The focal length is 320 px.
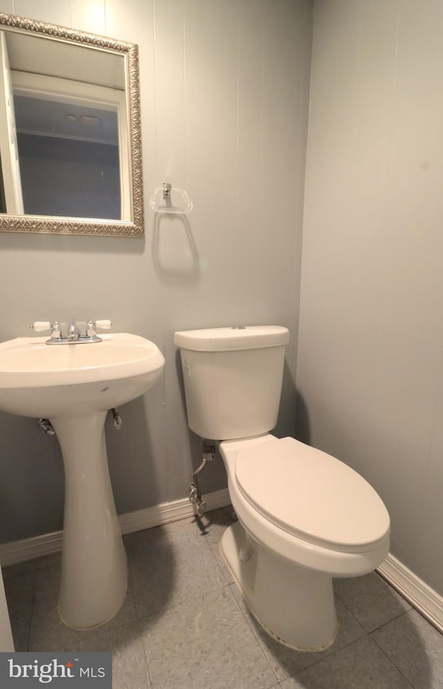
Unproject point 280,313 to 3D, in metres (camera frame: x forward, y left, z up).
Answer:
(1.38, -0.26, 0.13)

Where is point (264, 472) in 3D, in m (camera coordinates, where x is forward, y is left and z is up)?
(0.92, -0.12, -0.37)

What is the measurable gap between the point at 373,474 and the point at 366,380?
33 cm

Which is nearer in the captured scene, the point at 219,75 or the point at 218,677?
the point at 218,677

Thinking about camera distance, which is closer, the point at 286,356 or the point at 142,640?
the point at 142,640

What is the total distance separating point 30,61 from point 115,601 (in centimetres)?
164

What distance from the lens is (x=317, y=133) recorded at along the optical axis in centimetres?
124

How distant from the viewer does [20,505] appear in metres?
1.11

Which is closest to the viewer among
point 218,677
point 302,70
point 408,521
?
point 218,677

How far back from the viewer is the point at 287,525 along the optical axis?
2.38 ft

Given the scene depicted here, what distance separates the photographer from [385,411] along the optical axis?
105 centimetres

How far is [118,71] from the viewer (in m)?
1.02

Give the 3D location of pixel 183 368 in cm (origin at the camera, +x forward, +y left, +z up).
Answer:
(119, 14, -9)

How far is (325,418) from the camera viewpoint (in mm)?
1312

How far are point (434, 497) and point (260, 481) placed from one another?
1.68 ft

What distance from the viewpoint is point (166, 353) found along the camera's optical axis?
47.9 inches

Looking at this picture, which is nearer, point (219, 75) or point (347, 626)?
point (347, 626)

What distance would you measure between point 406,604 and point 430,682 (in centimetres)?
21

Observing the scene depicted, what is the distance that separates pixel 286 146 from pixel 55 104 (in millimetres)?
817

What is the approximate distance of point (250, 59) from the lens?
1.16 m

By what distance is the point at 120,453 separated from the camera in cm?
121

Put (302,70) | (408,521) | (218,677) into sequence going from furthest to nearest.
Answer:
1. (302,70)
2. (408,521)
3. (218,677)

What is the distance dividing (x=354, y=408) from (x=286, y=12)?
4.85 feet
